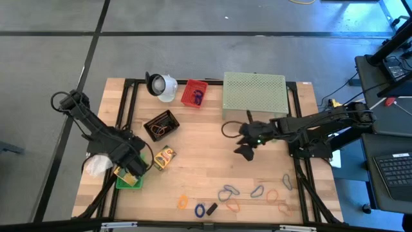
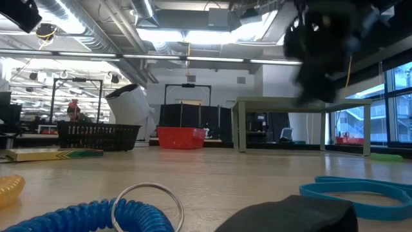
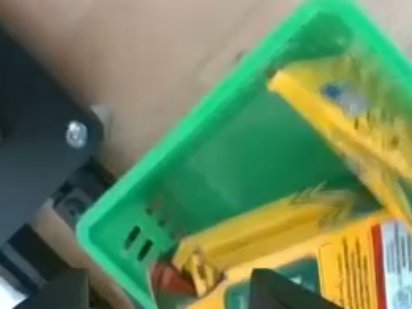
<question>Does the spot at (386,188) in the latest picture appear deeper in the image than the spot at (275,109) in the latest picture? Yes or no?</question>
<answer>no</answer>
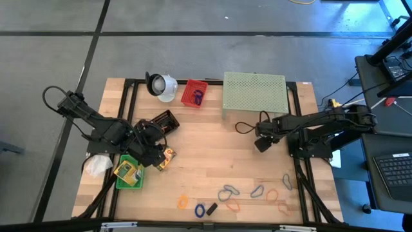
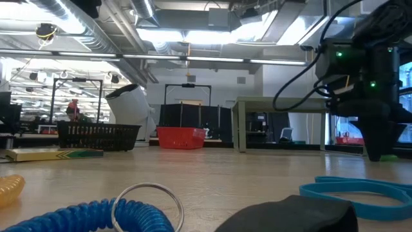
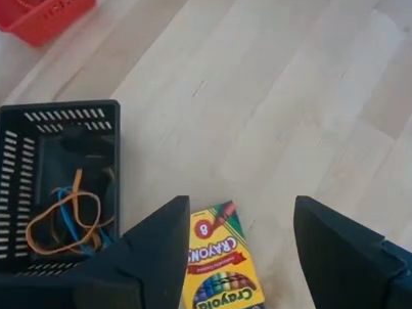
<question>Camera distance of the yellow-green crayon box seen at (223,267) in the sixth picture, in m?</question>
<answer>roughly 0.308m</answer>
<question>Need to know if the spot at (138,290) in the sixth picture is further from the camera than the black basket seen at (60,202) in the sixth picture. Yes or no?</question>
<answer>no</answer>
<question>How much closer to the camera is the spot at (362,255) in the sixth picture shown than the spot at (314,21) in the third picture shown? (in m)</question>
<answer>0.075m</answer>
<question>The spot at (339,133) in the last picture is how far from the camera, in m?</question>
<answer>roughly 0.347m</answer>
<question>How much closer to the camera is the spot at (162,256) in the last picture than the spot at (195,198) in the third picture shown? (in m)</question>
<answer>0.154m</answer>
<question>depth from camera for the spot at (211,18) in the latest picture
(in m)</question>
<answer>roughly 0.381m</answer>
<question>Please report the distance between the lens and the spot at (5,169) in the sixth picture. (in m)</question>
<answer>roughly 0.301m</answer>
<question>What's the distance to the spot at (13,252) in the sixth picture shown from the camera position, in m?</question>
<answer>roughly 0.301m</answer>
